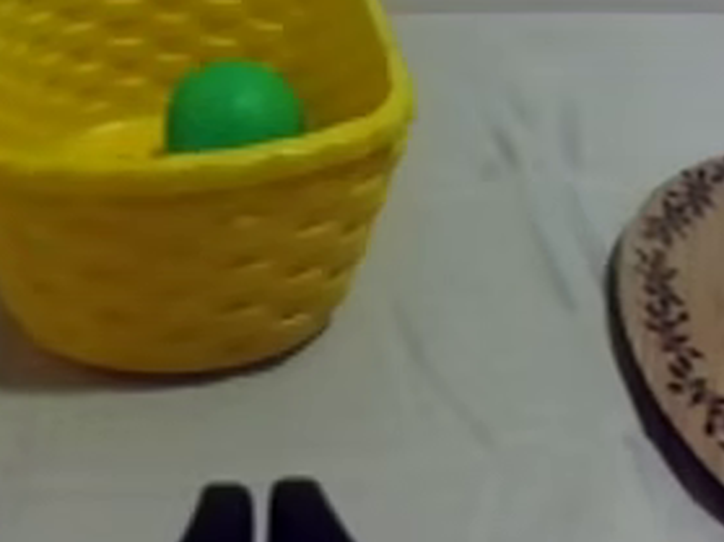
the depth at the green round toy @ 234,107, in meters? Roughly 0.472 meters.
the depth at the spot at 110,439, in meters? Roughly 0.384 meters.
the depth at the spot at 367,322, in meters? Roughly 0.445 meters.
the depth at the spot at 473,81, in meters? Roughly 0.623 meters.
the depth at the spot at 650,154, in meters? Roughly 0.563 meters.
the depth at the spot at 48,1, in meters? Roughly 0.490 meters.
